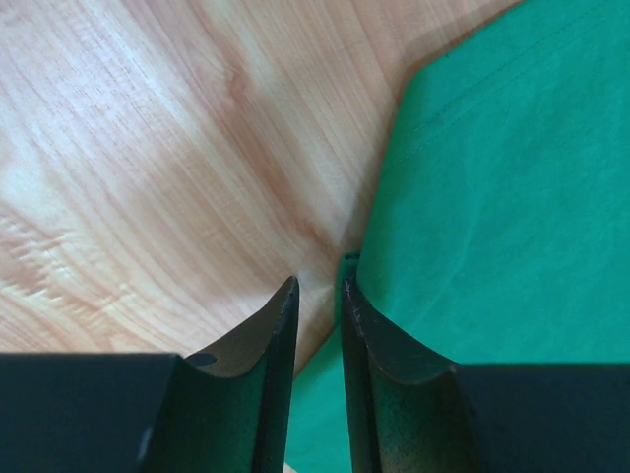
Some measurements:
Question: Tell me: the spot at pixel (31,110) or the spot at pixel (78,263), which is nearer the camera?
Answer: The spot at pixel (31,110).

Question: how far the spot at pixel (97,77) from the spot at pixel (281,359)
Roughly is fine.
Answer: 4 inches.

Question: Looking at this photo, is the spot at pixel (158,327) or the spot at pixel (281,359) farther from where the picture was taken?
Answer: The spot at pixel (158,327).

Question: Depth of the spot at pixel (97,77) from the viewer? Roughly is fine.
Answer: 4 inches.

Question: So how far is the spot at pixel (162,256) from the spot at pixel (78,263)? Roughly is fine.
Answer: 1 inch.

